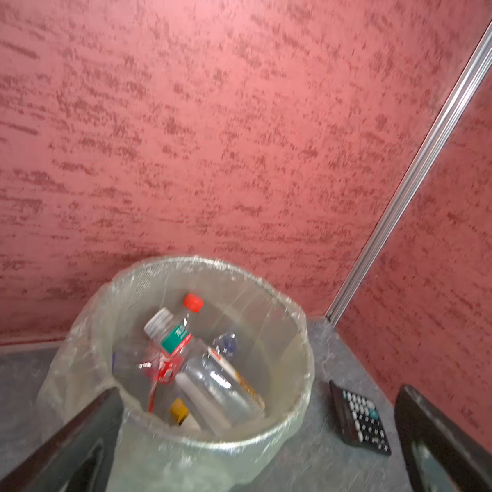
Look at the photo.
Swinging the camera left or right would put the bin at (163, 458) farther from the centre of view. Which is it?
Right.

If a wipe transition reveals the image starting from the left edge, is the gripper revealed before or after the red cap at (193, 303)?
After.

